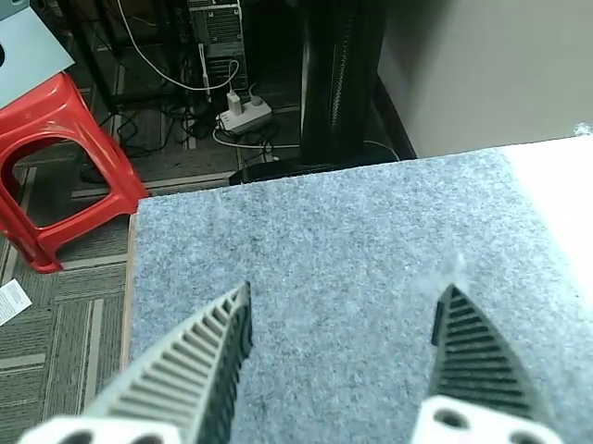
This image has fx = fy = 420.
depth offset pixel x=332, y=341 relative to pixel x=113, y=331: -0.813 m.
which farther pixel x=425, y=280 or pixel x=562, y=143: Pixel x=562, y=143.
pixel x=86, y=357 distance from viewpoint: 1.074 m.
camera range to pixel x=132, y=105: 1.541 m.
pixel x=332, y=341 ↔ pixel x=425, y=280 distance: 0.087 m.
